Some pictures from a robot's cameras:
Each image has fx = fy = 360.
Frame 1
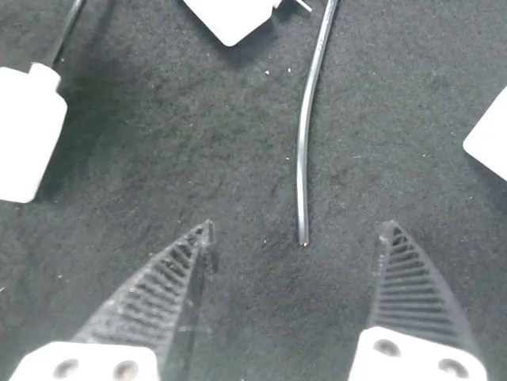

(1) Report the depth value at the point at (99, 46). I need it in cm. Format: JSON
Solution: {"result_cm": 17.0}
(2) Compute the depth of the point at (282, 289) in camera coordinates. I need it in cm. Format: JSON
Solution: {"result_cm": 15.4}
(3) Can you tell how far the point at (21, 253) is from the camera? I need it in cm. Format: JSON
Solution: {"result_cm": 15.4}
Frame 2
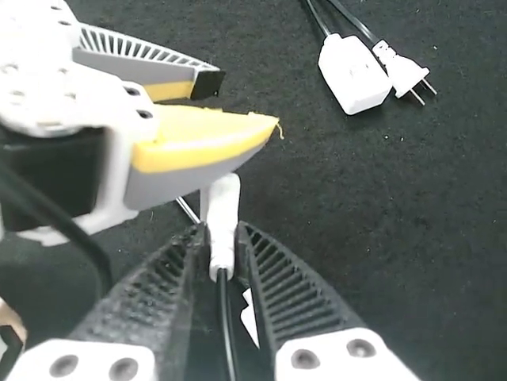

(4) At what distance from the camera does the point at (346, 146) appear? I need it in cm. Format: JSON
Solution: {"result_cm": 22.9}
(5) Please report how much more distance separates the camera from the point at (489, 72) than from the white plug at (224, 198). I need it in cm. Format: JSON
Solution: {"result_cm": 11.8}
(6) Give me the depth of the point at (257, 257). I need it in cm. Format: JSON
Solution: {"result_cm": 11.1}
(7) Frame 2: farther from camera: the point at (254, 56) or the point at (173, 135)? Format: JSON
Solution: {"result": "point at (254, 56)"}
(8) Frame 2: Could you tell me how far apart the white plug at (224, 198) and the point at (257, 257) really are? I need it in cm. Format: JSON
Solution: {"result_cm": 2.9}
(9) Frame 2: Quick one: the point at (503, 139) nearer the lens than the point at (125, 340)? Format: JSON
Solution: {"result": false}
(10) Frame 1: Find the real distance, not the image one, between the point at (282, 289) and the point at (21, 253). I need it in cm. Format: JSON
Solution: {"result_cm": 11.3}
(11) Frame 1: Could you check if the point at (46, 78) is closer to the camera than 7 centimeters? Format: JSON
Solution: {"result": false}
